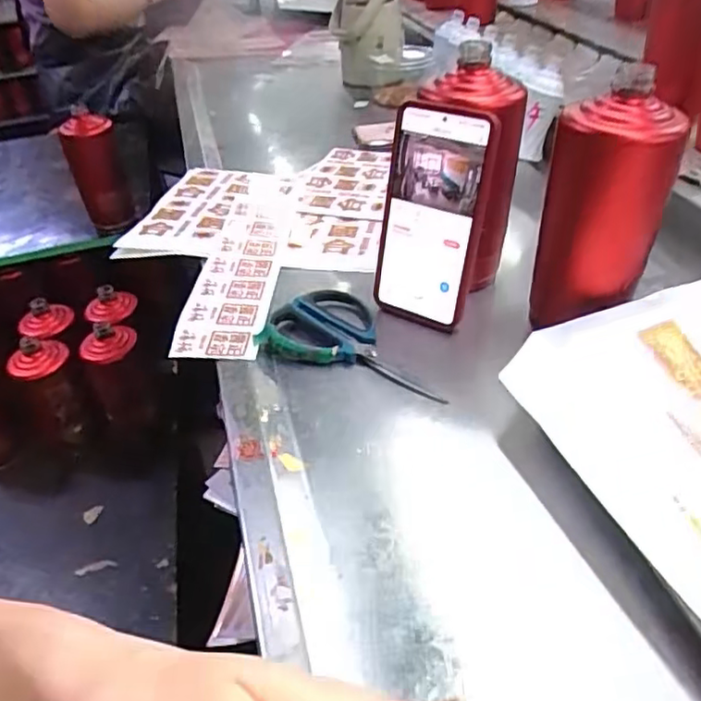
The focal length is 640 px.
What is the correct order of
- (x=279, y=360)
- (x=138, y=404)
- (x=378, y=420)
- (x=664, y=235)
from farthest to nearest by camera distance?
(x=138, y=404) → (x=664, y=235) → (x=279, y=360) → (x=378, y=420)

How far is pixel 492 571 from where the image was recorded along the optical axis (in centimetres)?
36.3

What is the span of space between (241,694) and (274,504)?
21.8 centimetres

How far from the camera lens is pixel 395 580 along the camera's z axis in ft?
1.15

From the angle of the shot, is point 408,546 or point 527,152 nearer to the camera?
point 408,546

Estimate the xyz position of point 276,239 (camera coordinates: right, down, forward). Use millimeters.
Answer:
(-77, -115, 658)

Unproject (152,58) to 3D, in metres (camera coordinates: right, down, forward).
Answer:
(-0.468, -0.688, 1.500)

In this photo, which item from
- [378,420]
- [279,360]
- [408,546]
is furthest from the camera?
[279,360]

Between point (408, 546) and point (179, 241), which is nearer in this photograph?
point (408, 546)

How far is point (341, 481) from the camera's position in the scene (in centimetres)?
40.7

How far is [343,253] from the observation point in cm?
64.3

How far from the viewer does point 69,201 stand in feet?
4.07

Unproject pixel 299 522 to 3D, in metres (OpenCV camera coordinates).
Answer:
(-0.031, 0.103, 0.379)

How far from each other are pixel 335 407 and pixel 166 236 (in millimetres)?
318

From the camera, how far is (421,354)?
50.2 centimetres

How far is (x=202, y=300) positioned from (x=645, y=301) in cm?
36.2

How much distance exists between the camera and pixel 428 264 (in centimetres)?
51.3

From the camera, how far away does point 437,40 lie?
108.9cm

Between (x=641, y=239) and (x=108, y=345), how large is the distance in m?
0.71

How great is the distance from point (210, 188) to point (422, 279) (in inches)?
13.81

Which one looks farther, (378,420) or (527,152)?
(527,152)

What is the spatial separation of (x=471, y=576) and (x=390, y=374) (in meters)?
0.17

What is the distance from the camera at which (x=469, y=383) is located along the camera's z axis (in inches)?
18.52
